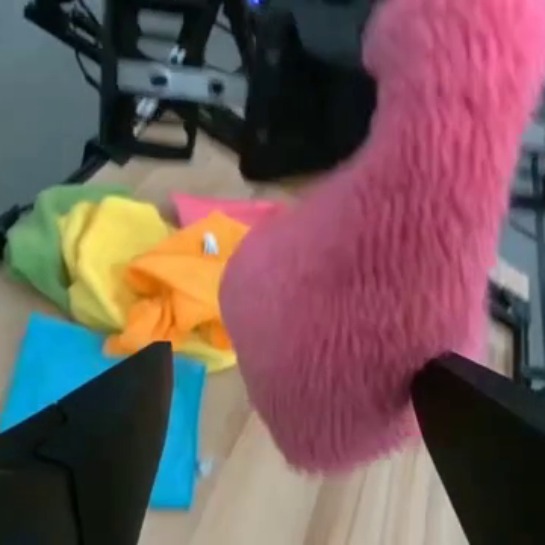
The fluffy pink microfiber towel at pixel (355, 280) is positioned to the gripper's right.
